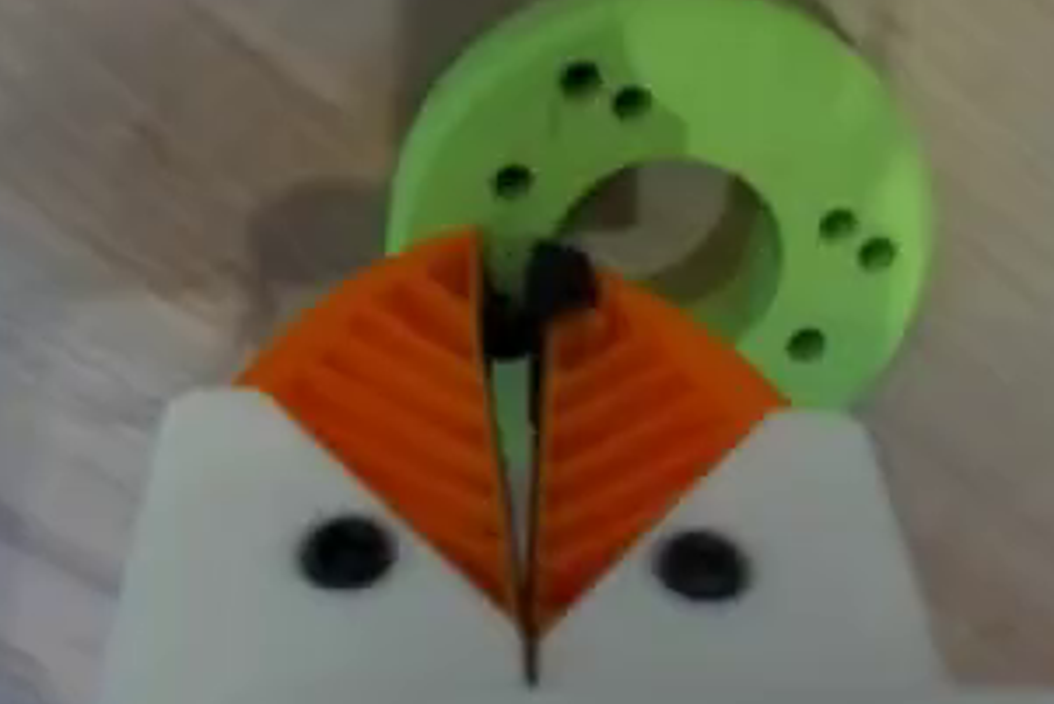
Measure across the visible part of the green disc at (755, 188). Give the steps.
Actual span: about 8.3 cm
Edges: (450, 73), (928, 254)
Span in pixels = sqrt((928 - 450)^2 + (254 - 73)^2) = 511 px
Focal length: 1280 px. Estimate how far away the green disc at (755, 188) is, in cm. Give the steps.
Depth = focal length * actual span / span in pixels = 1280 * 8.3 / 511 = 20.8 cm
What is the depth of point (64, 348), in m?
0.224
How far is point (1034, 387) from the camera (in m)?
0.241
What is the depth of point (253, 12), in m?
0.202
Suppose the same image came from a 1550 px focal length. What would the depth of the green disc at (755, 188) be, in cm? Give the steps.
Depth = focal length * actual span / span in pixels = 1550 * 8.3 / 511 = 25.2 cm
